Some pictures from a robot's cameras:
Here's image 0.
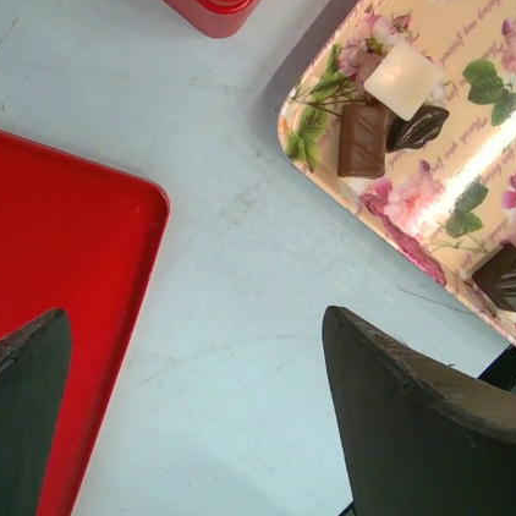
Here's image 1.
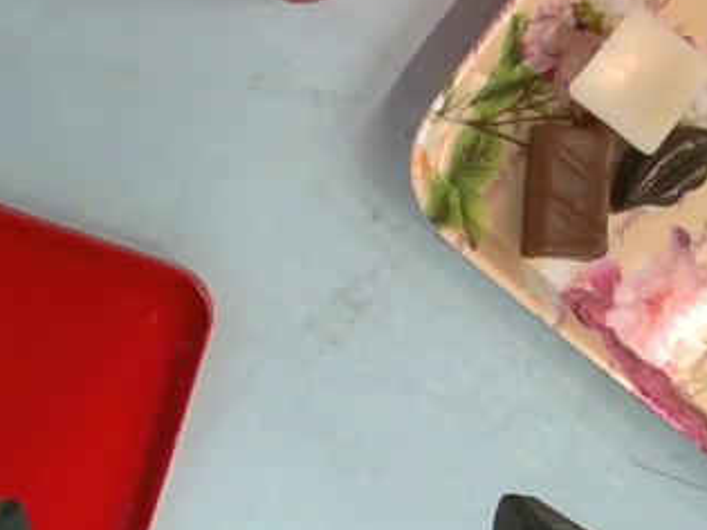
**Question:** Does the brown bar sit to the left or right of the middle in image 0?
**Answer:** Right.

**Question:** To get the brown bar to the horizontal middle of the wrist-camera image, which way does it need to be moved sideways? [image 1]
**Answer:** Left.

